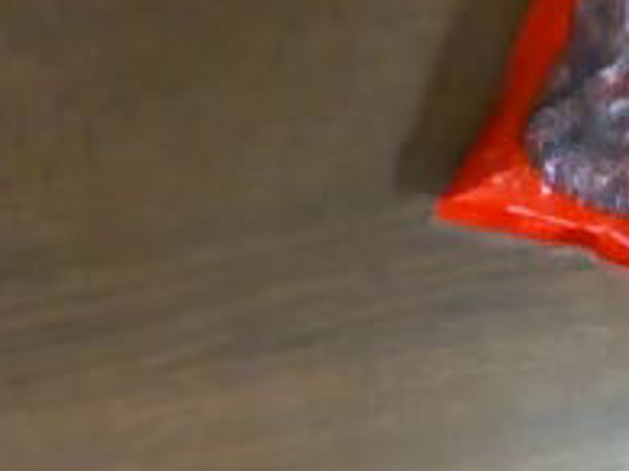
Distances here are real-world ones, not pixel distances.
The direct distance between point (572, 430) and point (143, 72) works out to 18 centimetres.
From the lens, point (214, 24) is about 32 centimetres away.
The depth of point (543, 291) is 35 centimetres.
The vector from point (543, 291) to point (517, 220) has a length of 4 centimetres.
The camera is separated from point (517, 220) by 32 centimetres.
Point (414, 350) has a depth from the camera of 34 centimetres.
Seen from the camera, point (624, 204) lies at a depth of 31 centimetres.
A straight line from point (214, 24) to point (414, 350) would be 12 centimetres long.
